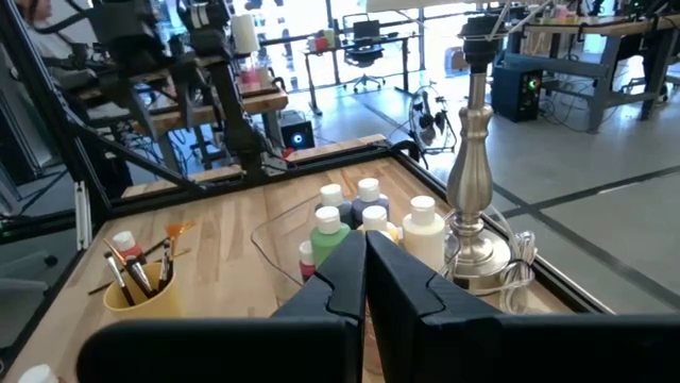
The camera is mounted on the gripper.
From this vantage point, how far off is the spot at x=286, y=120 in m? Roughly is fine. 2.0 metres.
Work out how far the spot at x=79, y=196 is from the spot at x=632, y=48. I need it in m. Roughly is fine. 3.5 metres.
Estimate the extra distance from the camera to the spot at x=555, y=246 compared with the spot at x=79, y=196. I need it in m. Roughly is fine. 1.0 metres.
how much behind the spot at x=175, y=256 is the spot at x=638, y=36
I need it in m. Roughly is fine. 1.9 metres.
